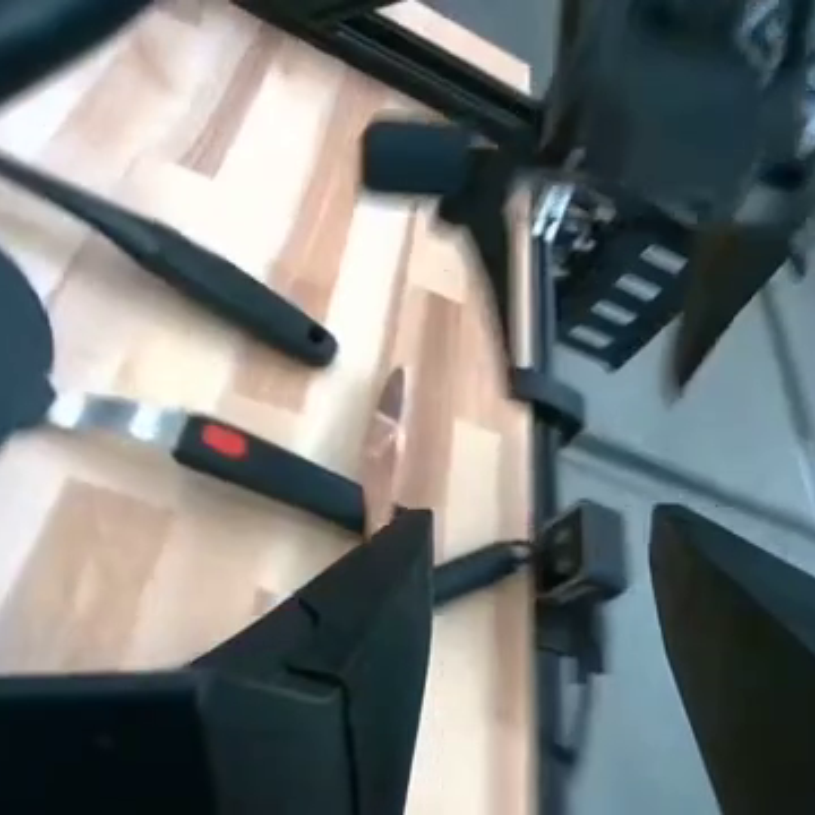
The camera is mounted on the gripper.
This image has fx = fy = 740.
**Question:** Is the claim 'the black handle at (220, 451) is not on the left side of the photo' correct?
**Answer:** No

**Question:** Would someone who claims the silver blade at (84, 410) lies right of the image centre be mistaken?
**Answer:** Yes

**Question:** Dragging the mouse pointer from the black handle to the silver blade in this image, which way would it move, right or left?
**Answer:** Left

